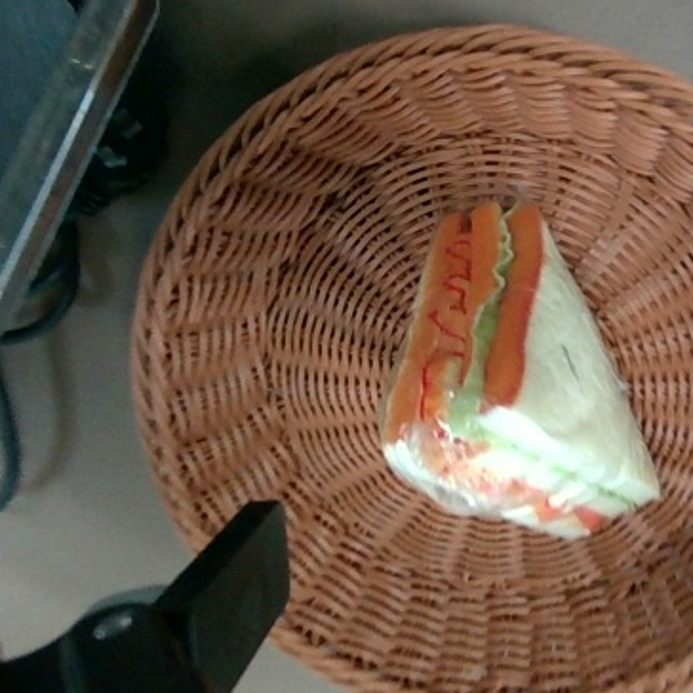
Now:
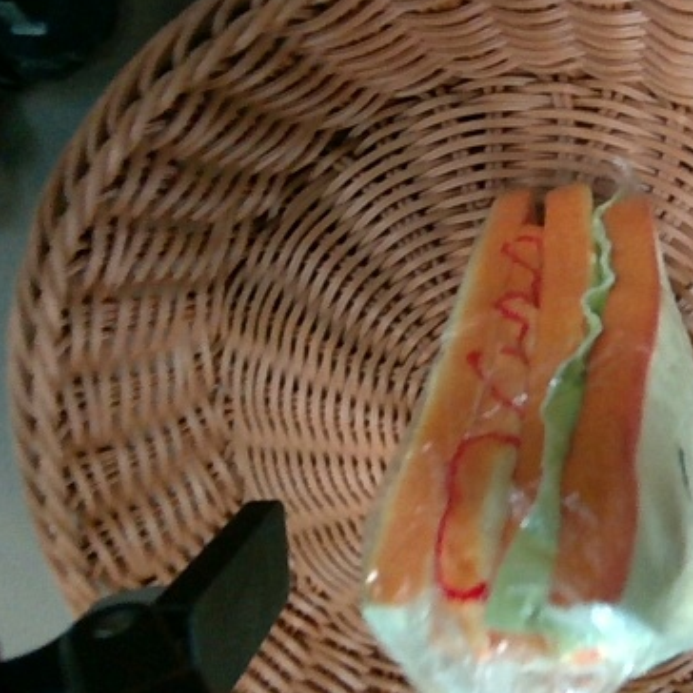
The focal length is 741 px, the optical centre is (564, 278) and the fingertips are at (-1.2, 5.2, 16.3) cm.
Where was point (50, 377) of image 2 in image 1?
[163, 390]
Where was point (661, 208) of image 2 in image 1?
[552, 209]
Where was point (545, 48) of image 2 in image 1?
[455, 118]
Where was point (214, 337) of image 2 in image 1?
[263, 354]
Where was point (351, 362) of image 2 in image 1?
[362, 354]
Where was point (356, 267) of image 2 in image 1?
[355, 285]
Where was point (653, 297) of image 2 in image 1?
[538, 261]
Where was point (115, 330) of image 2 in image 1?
[198, 354]
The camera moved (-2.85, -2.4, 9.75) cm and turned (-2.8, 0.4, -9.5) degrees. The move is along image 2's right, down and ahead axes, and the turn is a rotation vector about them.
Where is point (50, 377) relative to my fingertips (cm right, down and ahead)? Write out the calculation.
Match in image 1: (163, 390)
Lens distortion: small
Without the rotation = (163, 390) rotated by (2.8, -0.4, 9.5) degrees = (148, 286)
Disparity in x = 148 - 50 = 98 px
Pixels from centre = 148 - 564 = -416 px
Depth = (focal length × move right - pixels from centre × move ahead) / disparity = (741 × (-2.85) - (-416) × 9.75) / 98 = (-2111.85 - (-4056)) / 98 = 1944.15 / 98 = 19.8 cm
Right of the camera ≈ -13.9 cm
Down from the camera ≈ 2.7 cm
From the fingertips = (right, down, depth) - fingertips = (-13.9, 2.7, 19.8) - (-1.2, 5.2, 16.3) = (-12.7, -2.5, 3.5) cm
Between the fingers? no
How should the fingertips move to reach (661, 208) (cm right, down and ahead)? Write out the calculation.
Match in image 1: (552, 209)
Lens distortion: small
Without the rotation = (552, 209) rotated by (2.8, -0.4, 9.5) degrees = (561, 171)
Disparity in x = 561 - 661 = -100 px
Pixels from centre = 561 - 564 = -3 px
Depth = (focal length × move right - pixels from centre × move ahead) / disparity = (741 × (-2.85) - (-3) × 9.75) / (-100) = (-2111.85 - (-29.25)) / (-100) = -2082.6 / (-100) = 20.8 cm
Right of the camera = (x - centre x) × depth / focal length = (661 - 564) × 20.8 / 741 = 2.7 cm
Down from the camera = (y - centre y) × depth / focal length = (208 - 278) × 20.8 / 741 = -2.0 cm
From the fingertips = (right, down, depth) - fingertips = (2.7, -2.0, 20.8) - (-1.2, 5.2, 16.3) = (3.9, -7.2, 4.5) cm
Between the fingers? no
